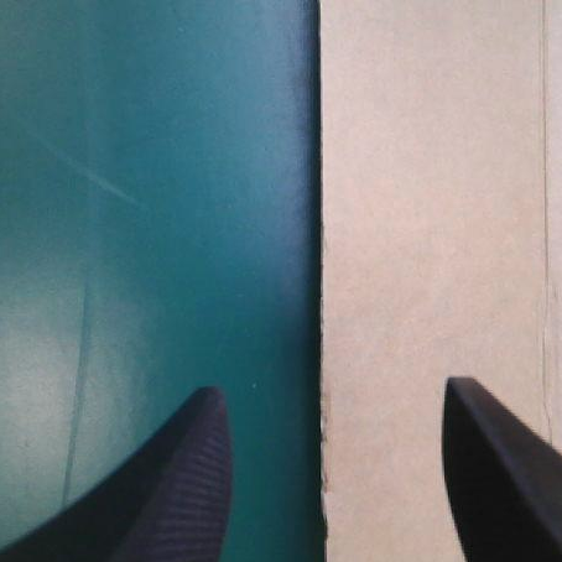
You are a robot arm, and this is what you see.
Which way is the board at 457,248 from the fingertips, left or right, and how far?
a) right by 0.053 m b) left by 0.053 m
a
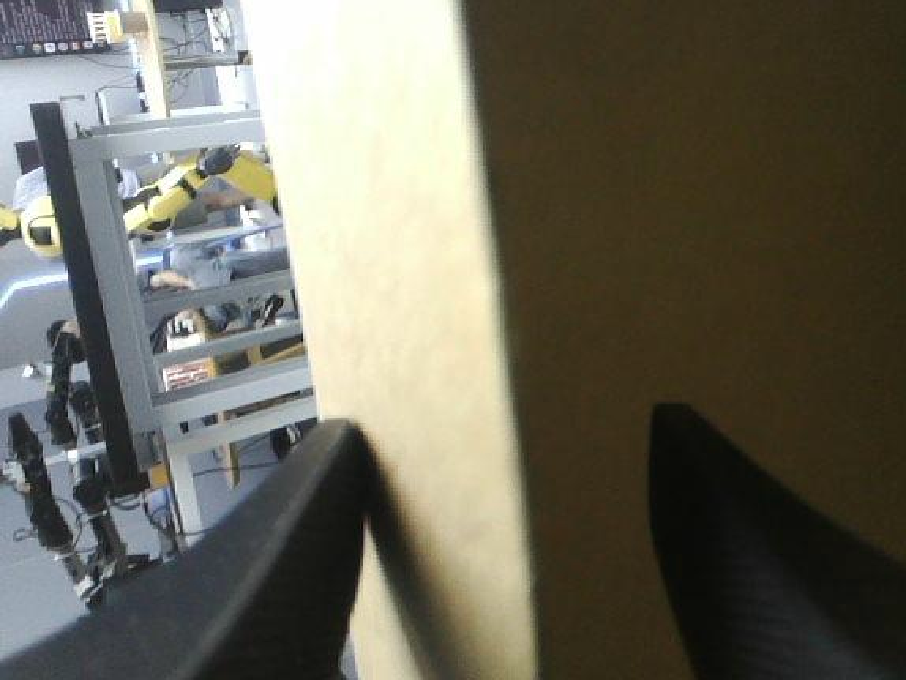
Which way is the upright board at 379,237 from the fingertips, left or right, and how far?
Left by 0.018 m
